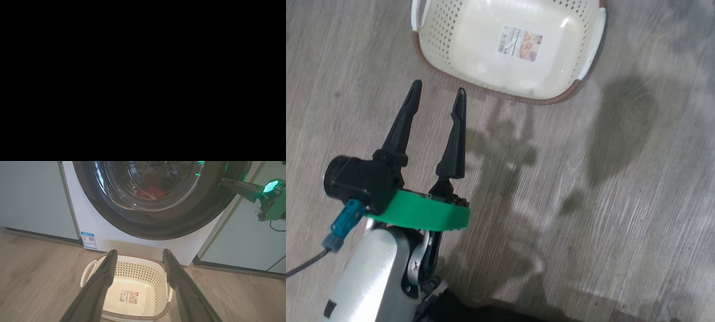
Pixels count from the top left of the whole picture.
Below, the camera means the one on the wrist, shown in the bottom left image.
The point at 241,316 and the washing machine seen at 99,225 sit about 0.769 m from each other.
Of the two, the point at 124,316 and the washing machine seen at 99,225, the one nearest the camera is the point at 124,316.
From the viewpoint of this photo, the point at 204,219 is 0.382 m away.
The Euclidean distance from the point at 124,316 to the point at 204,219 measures 0.386 m.
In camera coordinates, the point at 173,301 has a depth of 0.524 m.
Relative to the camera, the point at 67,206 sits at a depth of 0.493 m.
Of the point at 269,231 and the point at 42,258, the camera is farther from the point at 42,258.
